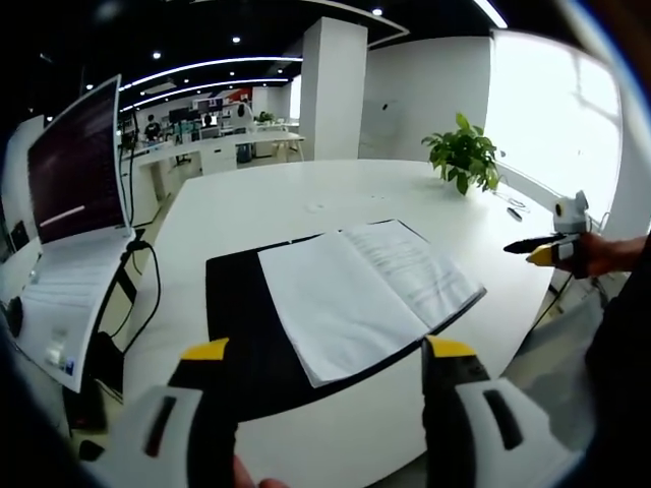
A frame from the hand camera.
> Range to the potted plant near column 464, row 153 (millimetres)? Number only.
734
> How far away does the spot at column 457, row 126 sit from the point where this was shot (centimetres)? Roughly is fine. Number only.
198
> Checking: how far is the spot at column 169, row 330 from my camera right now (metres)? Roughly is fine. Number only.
0.25
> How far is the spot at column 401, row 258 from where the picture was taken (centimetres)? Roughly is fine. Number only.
42
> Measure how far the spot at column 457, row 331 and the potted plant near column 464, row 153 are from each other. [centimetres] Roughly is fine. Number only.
81
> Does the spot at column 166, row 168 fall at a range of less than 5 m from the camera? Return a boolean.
True
